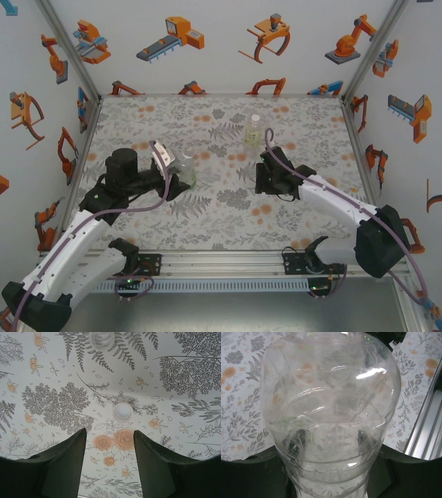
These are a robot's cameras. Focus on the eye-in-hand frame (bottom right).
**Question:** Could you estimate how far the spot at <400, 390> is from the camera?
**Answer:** I'd say 40.5 centimetres.

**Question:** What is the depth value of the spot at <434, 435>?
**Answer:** 36.2 centimetres or so.

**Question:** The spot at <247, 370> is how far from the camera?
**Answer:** About 43.6 centimetres from the camera.

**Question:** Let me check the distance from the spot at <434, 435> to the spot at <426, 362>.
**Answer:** Roughly 24.2 centimetres.

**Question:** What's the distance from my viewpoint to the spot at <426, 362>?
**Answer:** 44.0 centimetres from the camera.

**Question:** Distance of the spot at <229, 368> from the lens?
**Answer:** 44.0 centimetres from the camera.

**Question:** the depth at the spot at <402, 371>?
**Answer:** Close to 43.0 centimetres.

